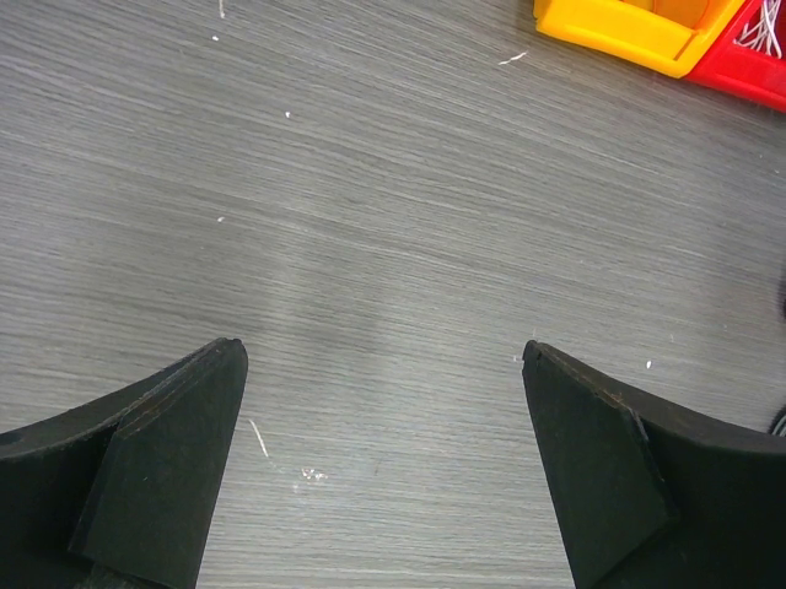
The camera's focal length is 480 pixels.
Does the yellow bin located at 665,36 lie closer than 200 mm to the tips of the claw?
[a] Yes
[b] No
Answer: [b]
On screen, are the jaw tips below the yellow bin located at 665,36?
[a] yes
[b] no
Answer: [a]
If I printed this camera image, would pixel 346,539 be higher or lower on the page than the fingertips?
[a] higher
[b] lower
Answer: [b]
